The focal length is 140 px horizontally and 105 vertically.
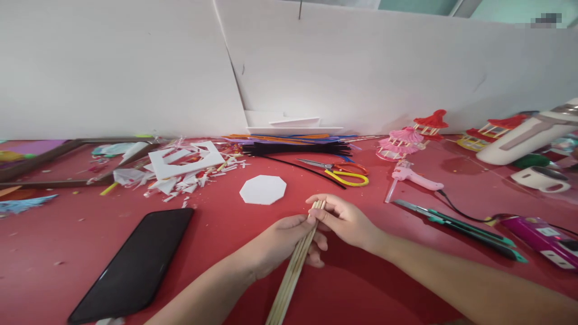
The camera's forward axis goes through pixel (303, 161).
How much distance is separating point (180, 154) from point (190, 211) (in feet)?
0.768

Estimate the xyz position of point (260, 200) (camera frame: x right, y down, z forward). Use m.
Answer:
(-0.091, 0.110, 0.302)

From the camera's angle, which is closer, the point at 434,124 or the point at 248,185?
the point at 248,185

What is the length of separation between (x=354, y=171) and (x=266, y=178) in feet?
0.770

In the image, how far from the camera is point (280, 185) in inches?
13.42

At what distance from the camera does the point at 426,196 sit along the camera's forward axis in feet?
1.118

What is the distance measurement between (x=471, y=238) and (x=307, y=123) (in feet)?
1.541

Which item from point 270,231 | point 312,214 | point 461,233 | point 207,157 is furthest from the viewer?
point 207,157

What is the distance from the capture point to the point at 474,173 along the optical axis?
427 millimetres

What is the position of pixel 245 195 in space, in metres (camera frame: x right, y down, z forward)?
(-0.125, 0.099, 0.309)

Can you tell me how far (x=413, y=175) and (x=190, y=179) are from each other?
0.549 m

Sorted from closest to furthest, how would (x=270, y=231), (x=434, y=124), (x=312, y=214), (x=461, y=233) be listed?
(x=270, y=231) → (x=312, y=214) → (x=461, y=233) → (x=434, y=124)

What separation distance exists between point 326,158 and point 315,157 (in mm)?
35

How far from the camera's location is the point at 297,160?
41.1cm

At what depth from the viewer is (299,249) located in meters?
0.207

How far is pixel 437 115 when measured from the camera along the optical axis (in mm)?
445

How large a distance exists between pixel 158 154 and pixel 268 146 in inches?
11.04

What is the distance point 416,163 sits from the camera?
1.545ft

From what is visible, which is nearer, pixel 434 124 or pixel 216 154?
pixel 216 154

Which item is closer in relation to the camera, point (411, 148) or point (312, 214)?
point (312, 214)

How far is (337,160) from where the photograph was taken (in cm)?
43.0

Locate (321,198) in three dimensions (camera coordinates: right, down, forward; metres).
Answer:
(0.031, 0.086, 0.252)

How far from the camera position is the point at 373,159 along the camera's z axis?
45.0 cm
